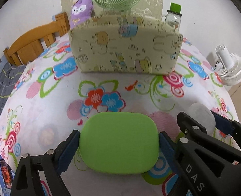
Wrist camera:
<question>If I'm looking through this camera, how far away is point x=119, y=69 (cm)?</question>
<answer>About 19.3cm.</answer>
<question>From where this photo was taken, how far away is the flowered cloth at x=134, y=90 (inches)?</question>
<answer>It's 6.9in away.</answer>
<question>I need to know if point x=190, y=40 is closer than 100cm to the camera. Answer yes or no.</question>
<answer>yes</answer>
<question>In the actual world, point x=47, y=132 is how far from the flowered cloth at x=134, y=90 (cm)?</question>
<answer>About 16.4cm.</answer>
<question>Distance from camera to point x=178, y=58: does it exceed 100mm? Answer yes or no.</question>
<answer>yes</answer>
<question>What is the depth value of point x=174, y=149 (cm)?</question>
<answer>It's roughly 6.9cm from the lens.</answer>
